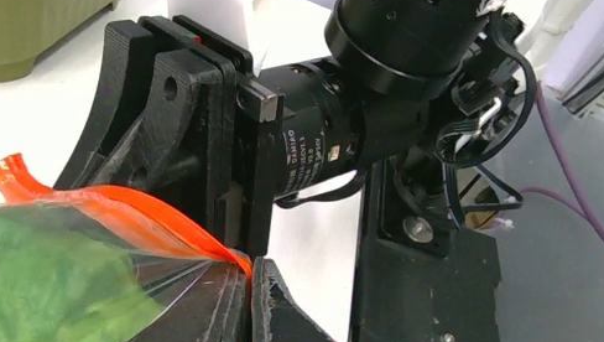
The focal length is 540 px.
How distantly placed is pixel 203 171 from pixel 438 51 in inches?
4.19

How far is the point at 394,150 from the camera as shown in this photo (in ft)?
0.885

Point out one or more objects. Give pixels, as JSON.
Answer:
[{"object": "zipper", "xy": [133, 217]}]

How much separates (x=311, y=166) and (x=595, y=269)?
0.463 meters

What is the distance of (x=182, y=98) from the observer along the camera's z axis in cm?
17.3

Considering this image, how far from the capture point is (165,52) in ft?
0.596

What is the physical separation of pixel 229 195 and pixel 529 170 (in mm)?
525

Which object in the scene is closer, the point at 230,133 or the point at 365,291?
the point at 230,133

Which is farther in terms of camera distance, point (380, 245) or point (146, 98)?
point (380, 245)

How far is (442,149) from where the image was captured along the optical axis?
0.305 metres

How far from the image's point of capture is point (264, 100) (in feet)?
0.585

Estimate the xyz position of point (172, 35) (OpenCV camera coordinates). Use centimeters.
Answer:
(-4.7, -4.8, 19.3)

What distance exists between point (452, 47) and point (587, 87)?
0.630 meters

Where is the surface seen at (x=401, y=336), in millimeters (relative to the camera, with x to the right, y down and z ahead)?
(78, 130, 420)

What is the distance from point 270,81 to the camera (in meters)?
0.218

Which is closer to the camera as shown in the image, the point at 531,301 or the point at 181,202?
the point at 181,202

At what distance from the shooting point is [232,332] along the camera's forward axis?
0.312 feet

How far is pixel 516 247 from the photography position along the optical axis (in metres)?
0.544
